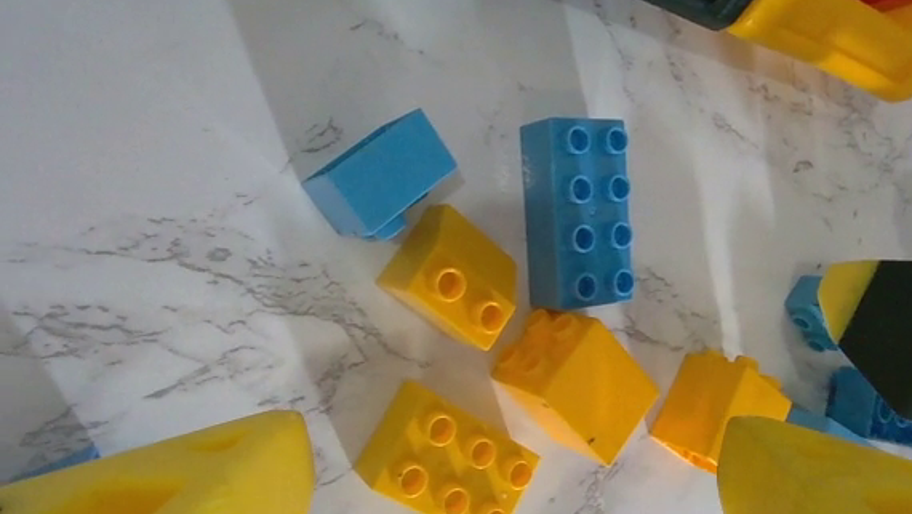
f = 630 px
In a per-half count of items, which half's total, left or right, does the yellow container @ (890, 53) not add to?
left

Suppose a robot drags the yellow container @ (890, 53) a little to the right. Relative to the image, is that toward the centre or away from the centre?
away from the centre

